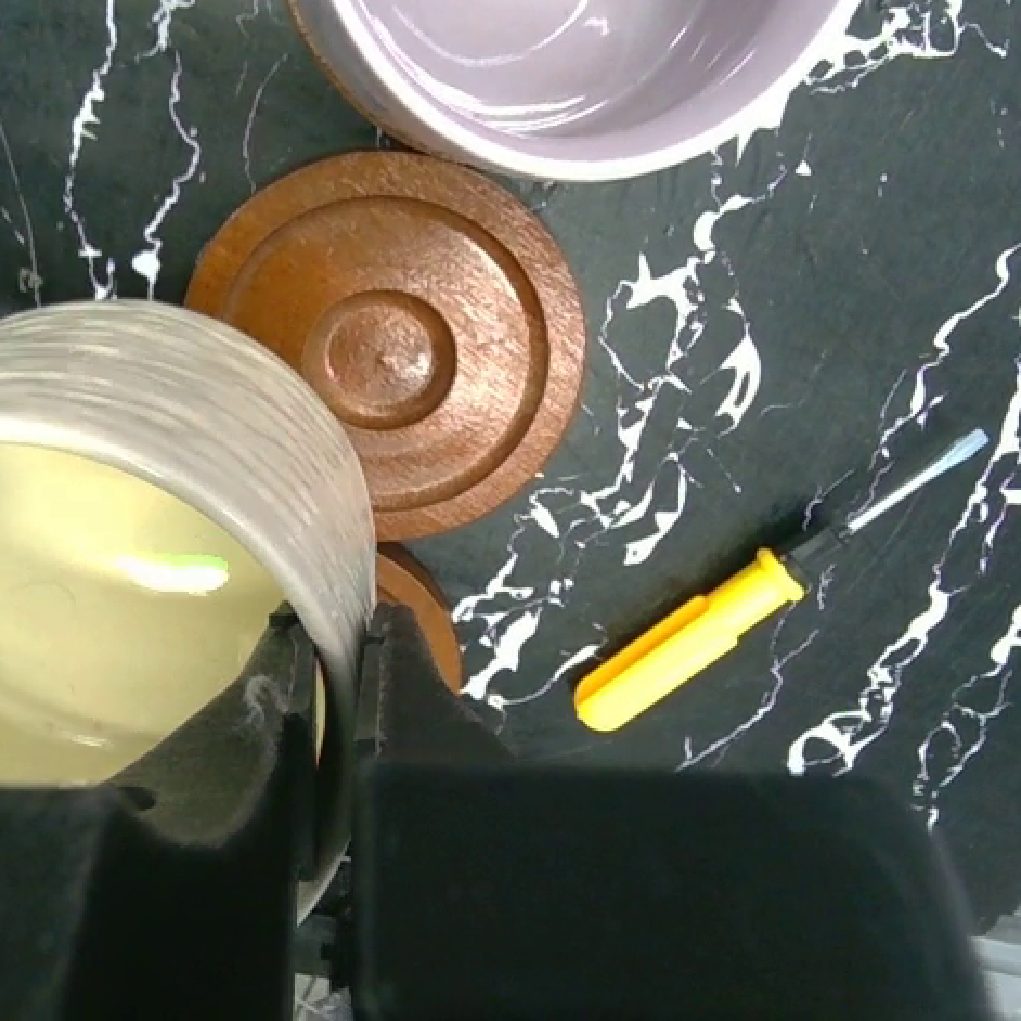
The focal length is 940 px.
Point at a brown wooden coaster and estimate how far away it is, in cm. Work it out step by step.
Position in the image: (380, 267)
Edge pixels: (290, 174), (534, 470)
Size in pixels = √((534 - 290)² + (470 - 174)²) = 384 px
Actual size ≈ 10.4 cm
Distance = focal length × actual size / size in pixels = 940 × 10.4 / 384 = 25.5 cm
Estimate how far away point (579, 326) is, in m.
0.251
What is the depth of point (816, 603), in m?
0.310
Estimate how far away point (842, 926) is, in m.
0.031
